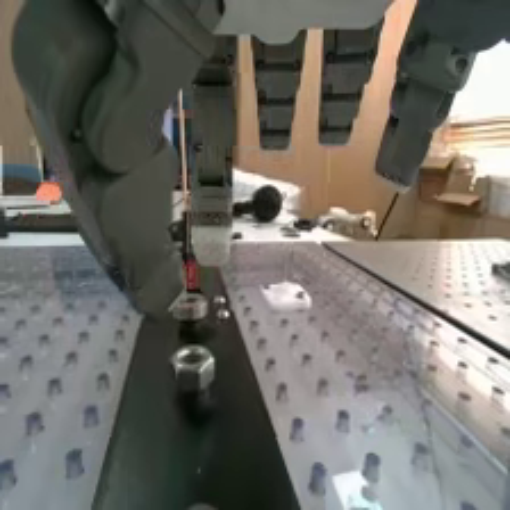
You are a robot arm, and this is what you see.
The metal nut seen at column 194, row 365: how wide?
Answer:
0.017 m.
